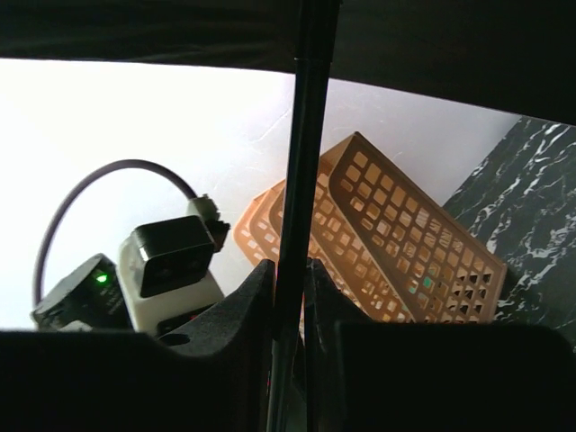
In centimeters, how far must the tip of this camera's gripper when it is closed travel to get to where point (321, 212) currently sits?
33.1

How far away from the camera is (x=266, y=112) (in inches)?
27.33

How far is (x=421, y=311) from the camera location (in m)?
0.421

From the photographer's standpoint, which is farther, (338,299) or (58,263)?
(58,263)

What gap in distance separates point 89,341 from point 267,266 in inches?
3.94

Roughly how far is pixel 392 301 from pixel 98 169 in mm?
543

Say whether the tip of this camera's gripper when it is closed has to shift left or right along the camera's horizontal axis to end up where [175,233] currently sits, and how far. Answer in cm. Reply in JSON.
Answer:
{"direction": "left", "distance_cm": 6.6}

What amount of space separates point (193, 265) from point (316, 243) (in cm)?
24.7

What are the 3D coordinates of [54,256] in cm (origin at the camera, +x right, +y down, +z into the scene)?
(-43.0, 7.4, 73.8)

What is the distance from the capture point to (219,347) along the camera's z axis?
66 millimetres

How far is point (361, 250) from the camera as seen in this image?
1.631ft

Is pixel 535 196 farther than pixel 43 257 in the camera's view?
No

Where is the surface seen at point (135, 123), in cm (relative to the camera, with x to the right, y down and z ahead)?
(-26.0, -15.8, 68.3)

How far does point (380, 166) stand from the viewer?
43.1 centimetres

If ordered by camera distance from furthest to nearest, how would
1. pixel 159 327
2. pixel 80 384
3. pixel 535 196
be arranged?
1. pixel 535 196
2. pixel 159 327
3. pixel 80 384

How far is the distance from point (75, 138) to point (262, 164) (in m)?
0.320

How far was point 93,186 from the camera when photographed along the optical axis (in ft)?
2.321

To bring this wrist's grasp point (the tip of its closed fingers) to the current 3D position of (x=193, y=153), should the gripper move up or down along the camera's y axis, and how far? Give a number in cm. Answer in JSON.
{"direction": "up", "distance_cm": 13.0}

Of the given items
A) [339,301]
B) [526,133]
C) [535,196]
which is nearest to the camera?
[339,301]

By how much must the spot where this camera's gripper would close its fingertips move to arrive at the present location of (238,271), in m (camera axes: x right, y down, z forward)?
(-0.097, 0.089, 0.620)

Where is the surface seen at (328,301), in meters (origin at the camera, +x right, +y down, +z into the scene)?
(0.010, 0.021, 0.097)

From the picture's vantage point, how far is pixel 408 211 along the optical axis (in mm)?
439

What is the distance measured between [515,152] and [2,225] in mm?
898

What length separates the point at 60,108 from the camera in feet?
2.193

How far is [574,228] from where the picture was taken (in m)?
0.446

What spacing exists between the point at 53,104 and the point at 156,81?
17.3 cm

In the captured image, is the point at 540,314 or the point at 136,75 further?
the point at 136,75
